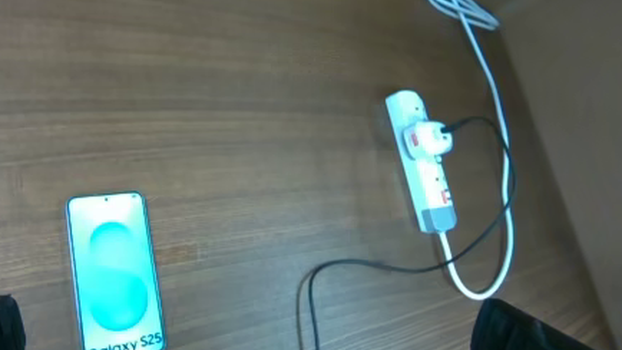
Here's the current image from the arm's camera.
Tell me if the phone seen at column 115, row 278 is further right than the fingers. No.
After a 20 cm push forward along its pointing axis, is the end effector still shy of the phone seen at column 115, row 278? Yes.
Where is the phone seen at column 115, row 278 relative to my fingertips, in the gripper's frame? Left 12.2 cm, then down 20.2 cm, then forward 24.7 cm.
